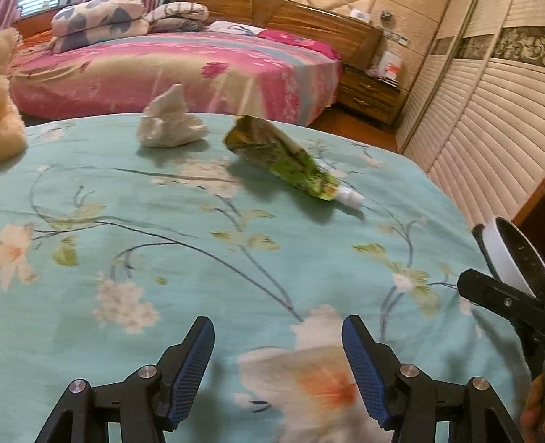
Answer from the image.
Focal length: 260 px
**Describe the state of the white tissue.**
Crumpled.

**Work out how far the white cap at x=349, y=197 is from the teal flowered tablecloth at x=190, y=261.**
0.159m

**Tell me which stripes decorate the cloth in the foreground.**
The cloth in the foreground has no stripes; it has a pattern of flowers and branches.

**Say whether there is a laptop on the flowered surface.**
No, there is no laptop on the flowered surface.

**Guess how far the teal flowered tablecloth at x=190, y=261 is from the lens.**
0.172m

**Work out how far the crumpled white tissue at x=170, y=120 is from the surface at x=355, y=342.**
0.253m

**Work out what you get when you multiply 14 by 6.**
Multiplying 14 by 6 gives 84.

